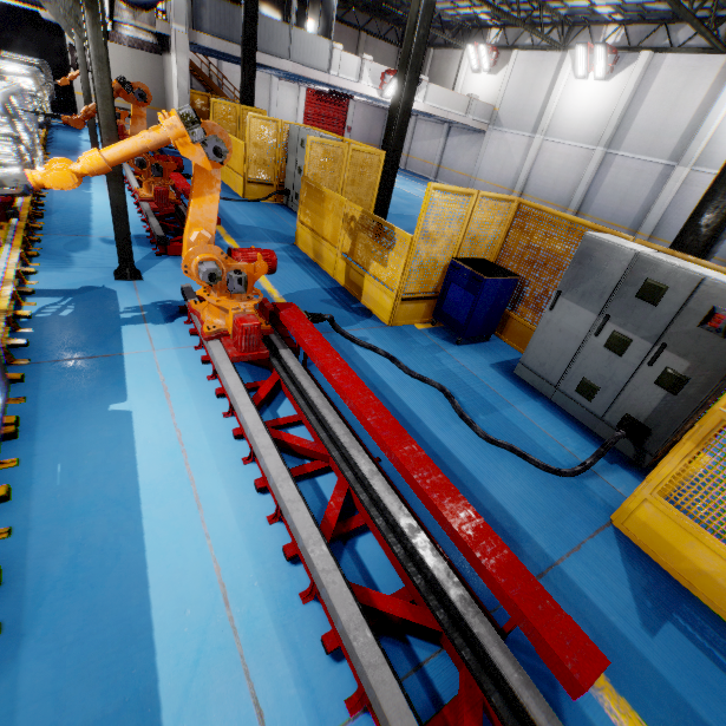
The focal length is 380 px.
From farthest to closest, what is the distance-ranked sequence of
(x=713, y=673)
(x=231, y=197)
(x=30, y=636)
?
(x=231, y=197)
(x=713, y=673)
(x=30, y=636)

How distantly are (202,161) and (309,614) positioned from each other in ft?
12.6

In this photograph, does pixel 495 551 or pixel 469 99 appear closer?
pixel 495 551

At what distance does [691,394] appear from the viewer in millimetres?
4045

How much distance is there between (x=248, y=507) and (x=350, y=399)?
49.0 inches

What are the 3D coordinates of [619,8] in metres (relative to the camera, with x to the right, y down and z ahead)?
(11.34, -15.64, 16.64)

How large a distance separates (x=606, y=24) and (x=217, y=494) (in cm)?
2682

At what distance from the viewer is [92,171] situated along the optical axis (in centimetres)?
321

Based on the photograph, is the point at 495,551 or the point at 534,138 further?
the point at 534,138

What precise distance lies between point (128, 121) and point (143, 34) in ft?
59.2

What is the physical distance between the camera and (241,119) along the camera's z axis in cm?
1391

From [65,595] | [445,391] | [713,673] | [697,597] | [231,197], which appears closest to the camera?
[65,595]

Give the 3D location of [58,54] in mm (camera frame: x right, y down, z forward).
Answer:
(-17015, -17235, 21544)

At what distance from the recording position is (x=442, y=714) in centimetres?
214

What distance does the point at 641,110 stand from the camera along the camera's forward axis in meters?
17.7

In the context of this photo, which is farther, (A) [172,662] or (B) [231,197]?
(B) [231,197]

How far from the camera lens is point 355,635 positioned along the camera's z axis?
83.1 inches

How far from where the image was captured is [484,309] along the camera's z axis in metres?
6.05

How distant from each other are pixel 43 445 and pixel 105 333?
6.00 ft

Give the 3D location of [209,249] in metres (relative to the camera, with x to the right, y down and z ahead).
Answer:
(-1.62, -1.20, 4.04)

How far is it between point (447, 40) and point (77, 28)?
27.7 metres

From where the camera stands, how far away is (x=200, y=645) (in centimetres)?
225

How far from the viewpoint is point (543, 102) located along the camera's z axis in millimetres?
21466
